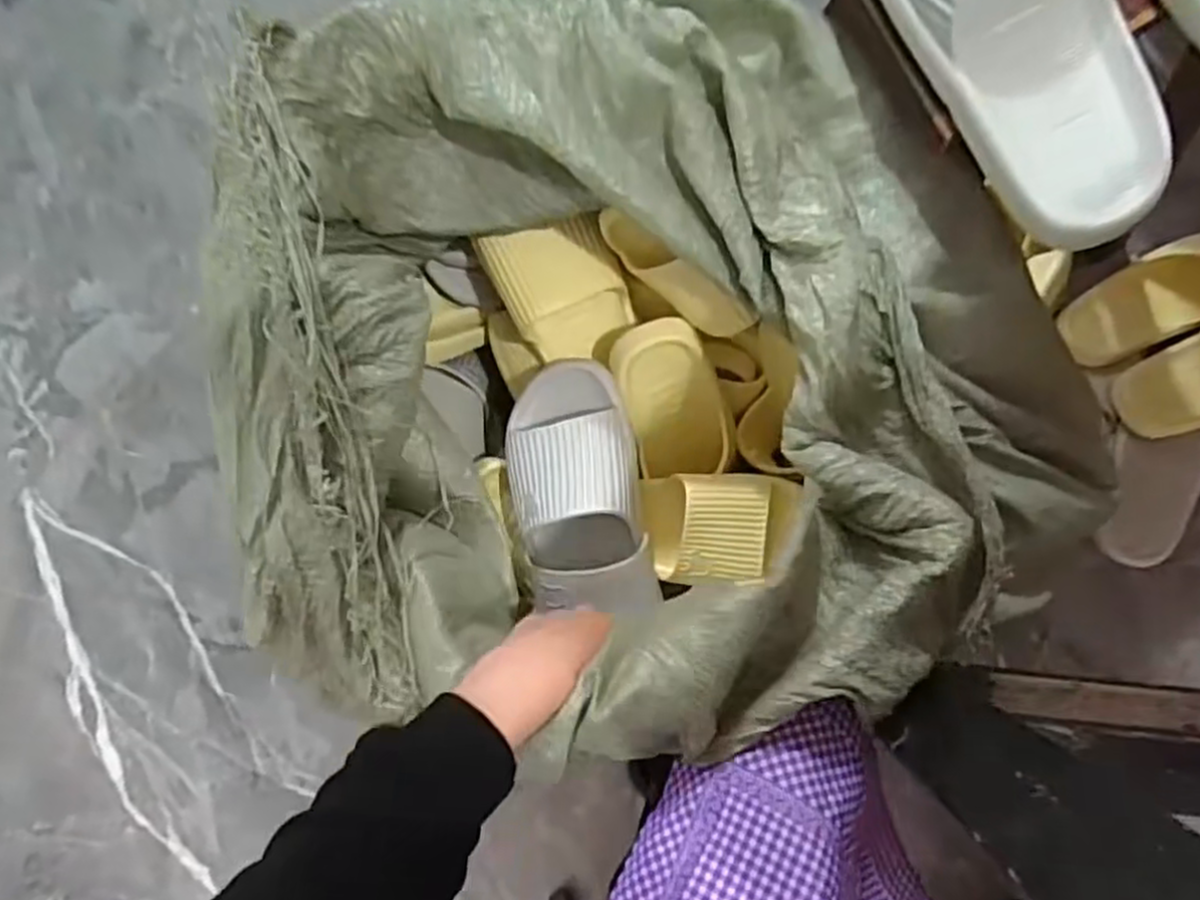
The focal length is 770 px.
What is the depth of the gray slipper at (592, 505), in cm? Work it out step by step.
Edges: (566, 360), (612, 619)
True size across the line of sight ≈ 22.0 cm
Apparent size = √((612 - 566)² + (619 - 360)²) = 263 px
Distance from the camera = focal length × true size / apparent size = 770 × 22.0 / 263 = 64.4 cm
